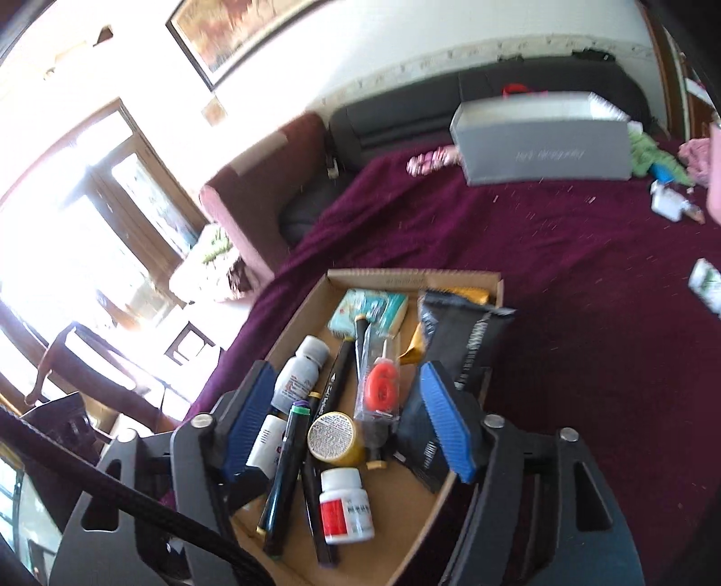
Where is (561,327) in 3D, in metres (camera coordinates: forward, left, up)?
(0.184, -0.184, -0.027)

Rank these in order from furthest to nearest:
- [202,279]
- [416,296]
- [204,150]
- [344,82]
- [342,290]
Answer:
[204,150] → [202,279] → [344,82] → [342,290] → [416,296]

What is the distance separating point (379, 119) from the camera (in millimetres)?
1265

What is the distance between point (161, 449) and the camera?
0.063 m

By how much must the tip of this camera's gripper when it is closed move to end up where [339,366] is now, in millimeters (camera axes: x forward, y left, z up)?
(123, 7, -28)

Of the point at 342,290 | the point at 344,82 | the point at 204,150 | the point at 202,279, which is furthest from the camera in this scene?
the point at 204,150

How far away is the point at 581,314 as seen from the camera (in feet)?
0.586

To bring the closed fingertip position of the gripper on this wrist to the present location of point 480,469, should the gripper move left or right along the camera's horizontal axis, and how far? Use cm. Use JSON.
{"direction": "right", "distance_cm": 3.6}

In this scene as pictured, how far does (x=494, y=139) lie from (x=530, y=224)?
0.453ft

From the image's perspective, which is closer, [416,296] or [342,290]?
[416,296]

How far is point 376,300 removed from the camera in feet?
0.928

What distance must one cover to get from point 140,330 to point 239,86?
2517 mm

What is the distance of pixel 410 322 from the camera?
266 mm

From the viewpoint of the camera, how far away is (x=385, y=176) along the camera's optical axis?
1.806 feet

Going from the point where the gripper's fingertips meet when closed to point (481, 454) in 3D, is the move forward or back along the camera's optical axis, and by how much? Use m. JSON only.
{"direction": "back", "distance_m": 0.065}

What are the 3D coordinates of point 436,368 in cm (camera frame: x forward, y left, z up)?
(10.5, -3.7, -2.9)

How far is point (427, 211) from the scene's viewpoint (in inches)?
15.09

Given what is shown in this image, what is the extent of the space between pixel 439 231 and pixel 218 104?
235.8cm

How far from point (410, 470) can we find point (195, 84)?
8.960 feet

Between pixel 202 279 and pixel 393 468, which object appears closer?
pixel 393 468

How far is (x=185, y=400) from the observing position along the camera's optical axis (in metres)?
0.812

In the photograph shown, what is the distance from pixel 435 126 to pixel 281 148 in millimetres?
818

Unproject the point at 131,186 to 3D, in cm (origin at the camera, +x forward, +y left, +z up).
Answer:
(215.9, 231.3, 118.8)

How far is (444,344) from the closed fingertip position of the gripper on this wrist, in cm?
6.9

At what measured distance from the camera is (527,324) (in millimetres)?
205

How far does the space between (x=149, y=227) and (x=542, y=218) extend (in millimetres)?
3171

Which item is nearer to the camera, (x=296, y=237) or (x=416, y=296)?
(x=416, y=296)
